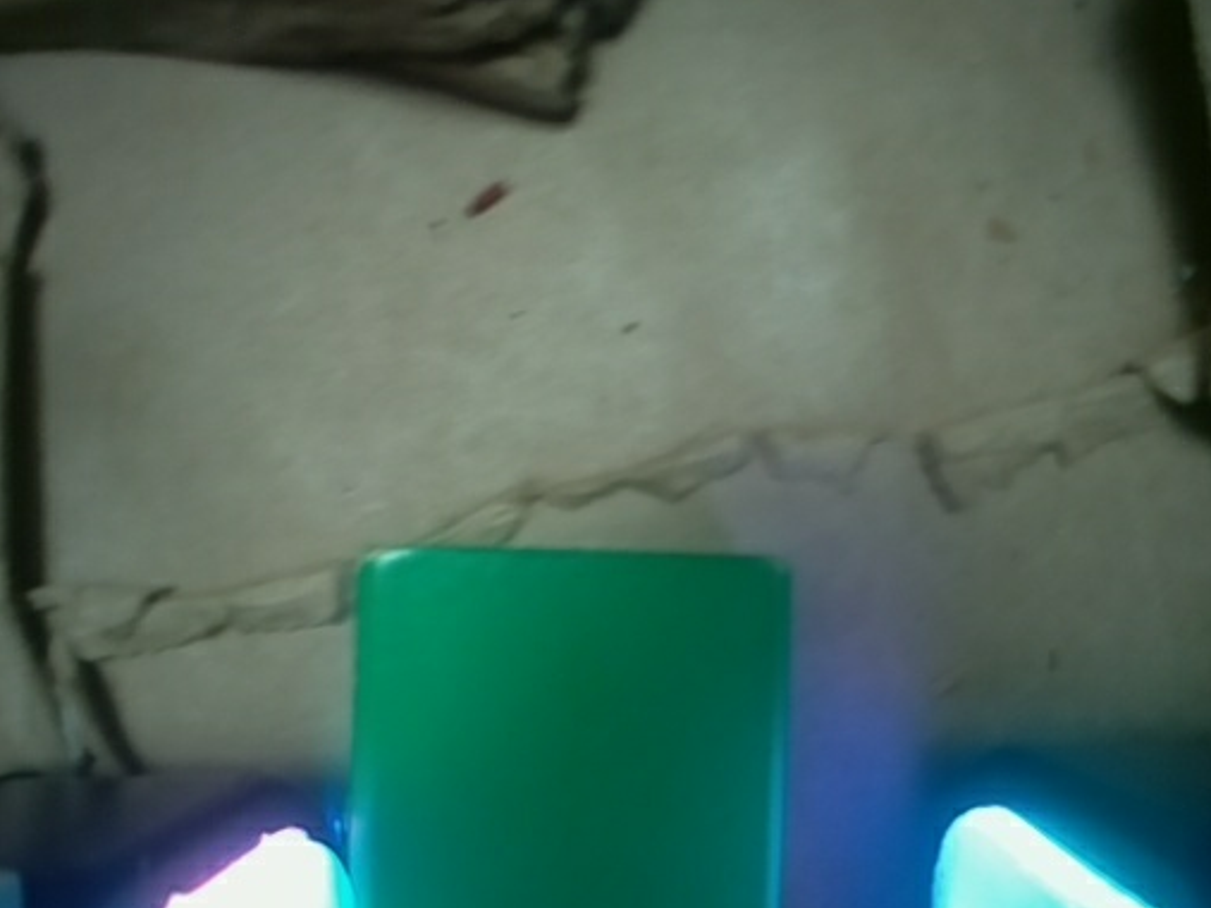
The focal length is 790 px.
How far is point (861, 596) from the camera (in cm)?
6.6
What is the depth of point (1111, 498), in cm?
6.5
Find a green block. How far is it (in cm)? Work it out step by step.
Pixel: (569, 830)
Edge pixels: (352, 830), (782, 830)
Apparent span = 782 - 352 = 430 px
True span ≈ 2.8 cm
Depth = focal length * true span / apparent span = 790 * 2.8 / 430 = 5.1 cm
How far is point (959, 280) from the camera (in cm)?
6.4
